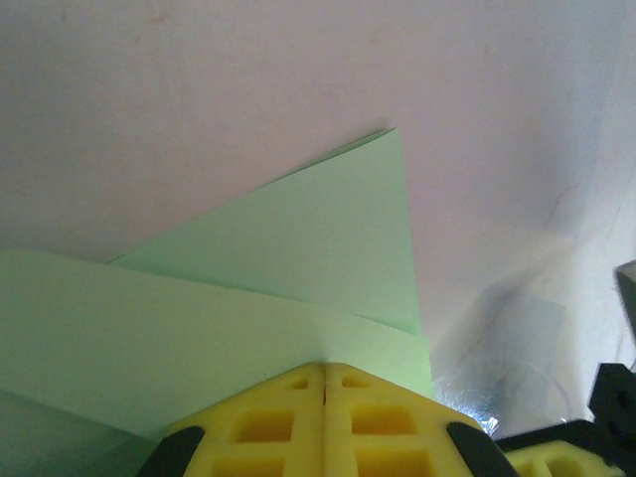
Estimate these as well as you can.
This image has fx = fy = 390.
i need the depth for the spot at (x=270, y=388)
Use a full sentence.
The spot at (x=270, y=388) lies at roughly 7.7 centimetres from the camera.

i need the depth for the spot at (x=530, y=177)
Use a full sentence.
The spot at (x=530, y=177) lies at roughly 14.2 centimetres from the camera.

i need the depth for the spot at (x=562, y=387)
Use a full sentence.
The spot at (x=562, y=387) lies at roughly 26.3 centimetres from the camera.

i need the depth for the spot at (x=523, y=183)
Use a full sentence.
The spot at (x=523, y=183) lies at roughly 14.0 centimetres from the camera.

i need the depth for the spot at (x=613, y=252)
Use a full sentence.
The spot at (x=613, y=252) lies at roughly 25.6 centimetres from the camera.

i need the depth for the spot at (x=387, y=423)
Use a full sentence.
The spot at (x=387, y=423) lies at roughly 7.2 centimetres from the camera.

